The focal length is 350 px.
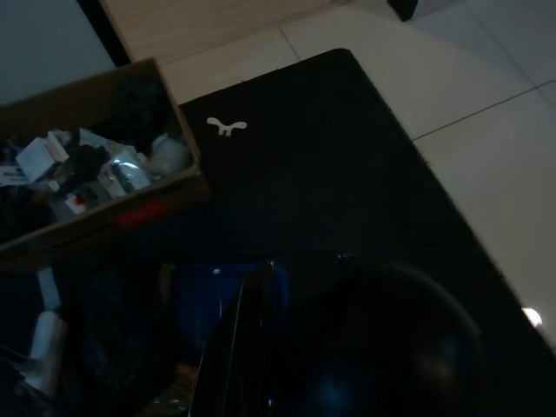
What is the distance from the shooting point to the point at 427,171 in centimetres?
97.6

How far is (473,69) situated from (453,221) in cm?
57.2

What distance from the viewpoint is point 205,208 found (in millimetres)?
894

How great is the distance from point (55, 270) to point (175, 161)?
15.31 inches

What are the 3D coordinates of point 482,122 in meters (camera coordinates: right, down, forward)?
(0.620, -0.244, 1.062)

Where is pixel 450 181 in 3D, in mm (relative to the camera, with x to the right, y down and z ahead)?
(477, -62, 971)

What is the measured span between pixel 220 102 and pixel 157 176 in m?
0.33

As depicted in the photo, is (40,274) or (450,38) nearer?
(40,274)

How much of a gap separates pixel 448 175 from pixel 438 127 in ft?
0.53

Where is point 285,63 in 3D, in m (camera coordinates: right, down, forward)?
(0.023, -0.440, 1.108)

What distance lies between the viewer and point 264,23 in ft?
3.86

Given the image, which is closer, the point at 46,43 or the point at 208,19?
the point at 46,43

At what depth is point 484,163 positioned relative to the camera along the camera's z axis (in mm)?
1001

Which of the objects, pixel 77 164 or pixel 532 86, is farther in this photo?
pixel 532 86

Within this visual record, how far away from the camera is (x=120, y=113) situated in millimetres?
880

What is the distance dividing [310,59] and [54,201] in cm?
82.5

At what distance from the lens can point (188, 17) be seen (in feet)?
3.83

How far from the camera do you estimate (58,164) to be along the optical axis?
0.77 meters

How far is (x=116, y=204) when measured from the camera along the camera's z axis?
704 mm

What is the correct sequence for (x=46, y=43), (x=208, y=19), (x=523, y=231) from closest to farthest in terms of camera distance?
(x=46, y=43)
(x=523, y=231)
(x=208, y=19)

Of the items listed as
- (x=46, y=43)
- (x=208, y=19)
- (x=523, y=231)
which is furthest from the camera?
(x=208, y=19)

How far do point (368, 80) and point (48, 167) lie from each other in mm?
905

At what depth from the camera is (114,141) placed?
832 mm
